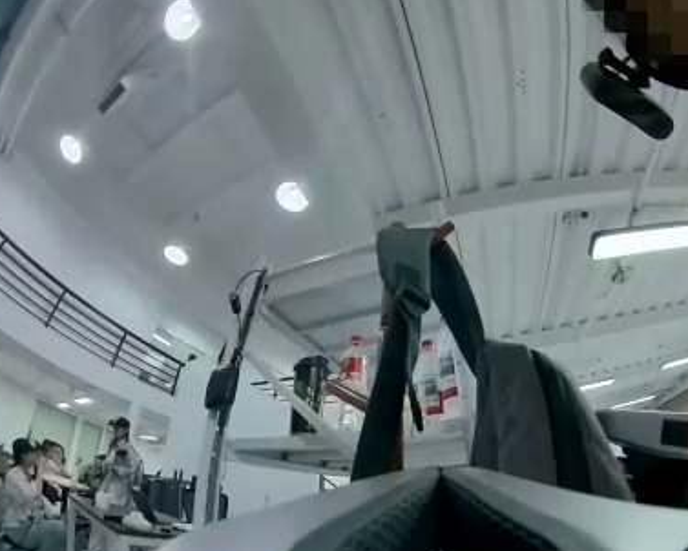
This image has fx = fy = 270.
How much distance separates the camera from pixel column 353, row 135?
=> 144 centimeters
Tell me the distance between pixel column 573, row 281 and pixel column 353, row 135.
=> 215 centimeters
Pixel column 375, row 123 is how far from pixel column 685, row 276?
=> 324 centimeters
